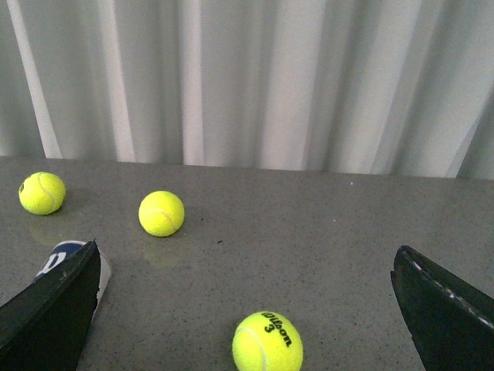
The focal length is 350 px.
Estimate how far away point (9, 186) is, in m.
0.646
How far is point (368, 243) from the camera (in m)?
0.534
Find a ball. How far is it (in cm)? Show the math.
Position in the image: (266, 347)
Edges: (232, 346), (303, 346)
Size in the image = 303 - 232 = 71 px
True size ~ 6.7 cm
Depth = focal length * true size / size in the image = 350 * 6.7 / 71 = 33.0 cm
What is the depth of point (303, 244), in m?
0.528
